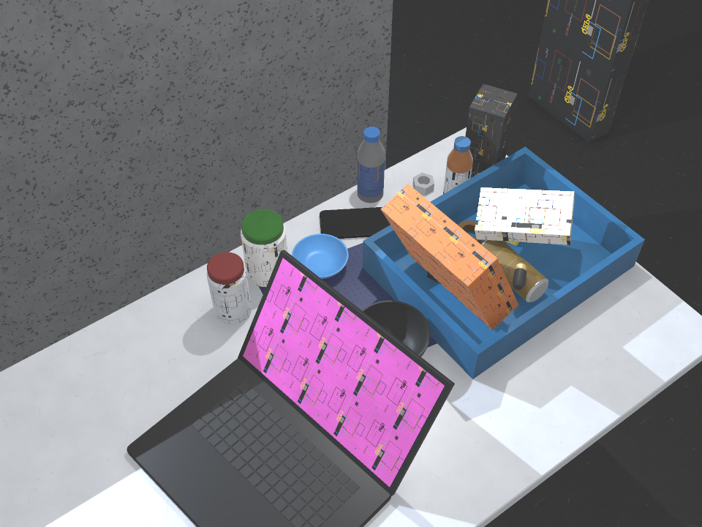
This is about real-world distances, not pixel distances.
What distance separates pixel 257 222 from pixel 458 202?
39.6 cm

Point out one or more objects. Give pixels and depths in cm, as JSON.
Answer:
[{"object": "phone", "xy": [352, 222], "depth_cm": 163.1}, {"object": "bowl", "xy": [322, 254], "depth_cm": 158.6}]

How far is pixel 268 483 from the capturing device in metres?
1.292

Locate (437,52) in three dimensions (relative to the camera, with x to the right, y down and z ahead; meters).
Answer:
(0.319, -0.778, 3.149)

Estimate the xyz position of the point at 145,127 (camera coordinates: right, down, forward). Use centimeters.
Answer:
(-40.1, -26.5, 167.0)

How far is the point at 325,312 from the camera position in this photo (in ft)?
4.290

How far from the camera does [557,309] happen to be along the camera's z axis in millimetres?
1461

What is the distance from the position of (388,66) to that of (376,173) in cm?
48.0

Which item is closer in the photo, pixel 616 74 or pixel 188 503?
pixel 188 503

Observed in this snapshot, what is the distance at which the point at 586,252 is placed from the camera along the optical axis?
1.590 meters

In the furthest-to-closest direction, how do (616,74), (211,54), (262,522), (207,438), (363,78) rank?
(616,74), (363,78), (211,54), (207,438), (262,522)

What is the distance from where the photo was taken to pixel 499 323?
1.434m

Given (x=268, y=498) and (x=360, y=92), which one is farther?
(x=360, y=92)

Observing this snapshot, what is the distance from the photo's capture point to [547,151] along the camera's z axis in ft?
9.235

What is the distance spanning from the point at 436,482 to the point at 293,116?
0.932 m

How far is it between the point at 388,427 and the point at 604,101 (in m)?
1.791

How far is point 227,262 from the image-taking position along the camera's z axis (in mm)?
1414

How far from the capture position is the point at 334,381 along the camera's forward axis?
1315 mm
